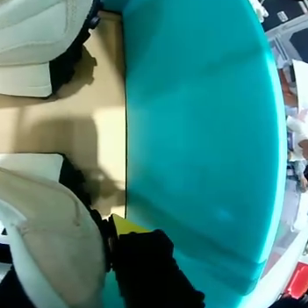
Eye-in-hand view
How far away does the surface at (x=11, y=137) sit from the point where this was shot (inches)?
4.6 inches.
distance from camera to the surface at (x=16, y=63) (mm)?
79 millimetres.
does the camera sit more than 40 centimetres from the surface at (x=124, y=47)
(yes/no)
No.
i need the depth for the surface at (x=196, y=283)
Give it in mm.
81 millimetres.
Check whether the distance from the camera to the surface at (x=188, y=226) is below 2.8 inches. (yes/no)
No.
